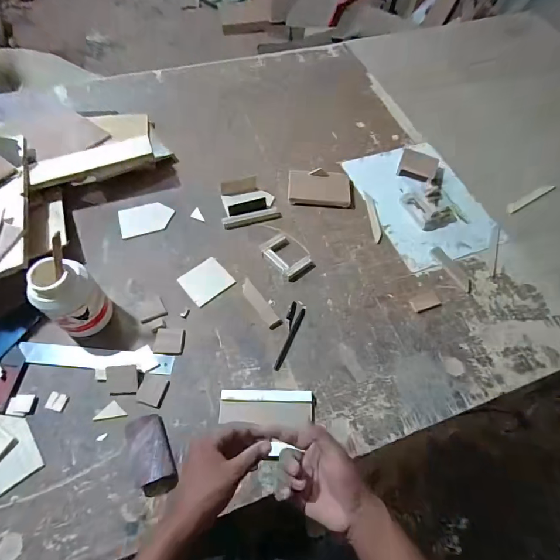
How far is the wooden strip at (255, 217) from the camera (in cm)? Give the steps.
Opposite edges: (222, 224), (280, 211)
Actual size ≈ 13.7 cm
Size in pixels = √((280 - 222)² + (224 - 211)²) = 59 px
Focal length ≈ 360 px
Depth = focal length × actual size / size in pixels = 360 × 13.7 / 59 = 83.6 cm
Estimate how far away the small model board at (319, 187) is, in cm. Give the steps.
Opposite edges: (288, 186), (351, 191)
Actual size ≈ 15.6 cm
Size in pixels = √((351 - 288)² + (191 - 186)²) = 63 px
Depth = focal length × actual size / size in pixels = 360 × 15.6 / 63 = 89.1 cm
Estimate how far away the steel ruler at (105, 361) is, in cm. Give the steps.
Opposite edges: (20, 351), (174, 362)
Actual size ≈ 28.5 cm
Size in pixels = √((174 - 20)² + (362 - 351)²) = 154 px
Depth = focal length × actual size / size in pixels = 360 × 28.5 / 154 = 66.6 cm
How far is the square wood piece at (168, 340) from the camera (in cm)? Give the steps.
Opposite edges: (154, 341), (184, 341)
Actual size ≈ 5.8 cm
Size in pixels = 184 - 154 = 30 px
Depth = focal length × actual size / size in pixels = 360 × 5.8 / 30 = 69.6 cm
